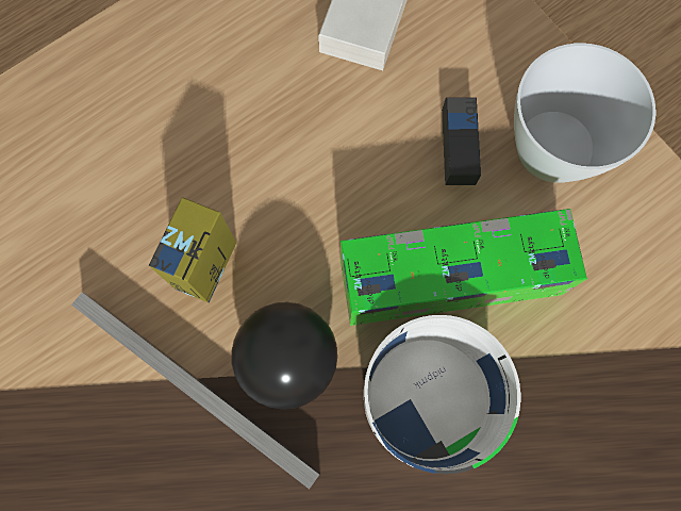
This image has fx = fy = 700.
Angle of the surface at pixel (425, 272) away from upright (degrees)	90
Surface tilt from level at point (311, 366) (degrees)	38
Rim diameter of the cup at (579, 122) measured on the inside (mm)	84
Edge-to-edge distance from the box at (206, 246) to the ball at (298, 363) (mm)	35
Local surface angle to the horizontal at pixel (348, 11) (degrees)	0
